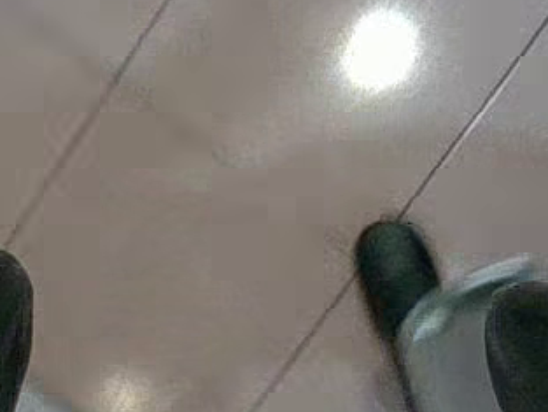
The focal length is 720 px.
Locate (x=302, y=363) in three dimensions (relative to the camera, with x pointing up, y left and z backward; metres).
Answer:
(-0.147, -0.026, -0.658)

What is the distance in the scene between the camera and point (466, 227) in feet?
2.095

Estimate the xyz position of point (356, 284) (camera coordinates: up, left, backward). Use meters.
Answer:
(-0.072, -0.075, -0.655)

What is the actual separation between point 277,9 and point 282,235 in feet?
0.668

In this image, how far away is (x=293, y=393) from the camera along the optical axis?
65.8 centimetres

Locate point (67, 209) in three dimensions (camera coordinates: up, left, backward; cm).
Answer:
(-0.3, 20.5, -69.4)

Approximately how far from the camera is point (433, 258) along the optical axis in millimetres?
645

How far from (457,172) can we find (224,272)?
22.7 cm

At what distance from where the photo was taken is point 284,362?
0.659 meters

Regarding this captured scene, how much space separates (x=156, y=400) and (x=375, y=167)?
0.299 meters

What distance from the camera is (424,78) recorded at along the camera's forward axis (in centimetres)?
63.7

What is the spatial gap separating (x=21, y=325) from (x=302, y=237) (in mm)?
565

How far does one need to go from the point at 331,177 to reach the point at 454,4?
0.179 metres

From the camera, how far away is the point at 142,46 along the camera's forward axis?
0.673 metres

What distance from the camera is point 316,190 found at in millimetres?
651

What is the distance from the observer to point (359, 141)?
64.5 centimetres

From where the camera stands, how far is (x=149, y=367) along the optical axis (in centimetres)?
67.0

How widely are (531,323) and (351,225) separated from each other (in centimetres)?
56.0
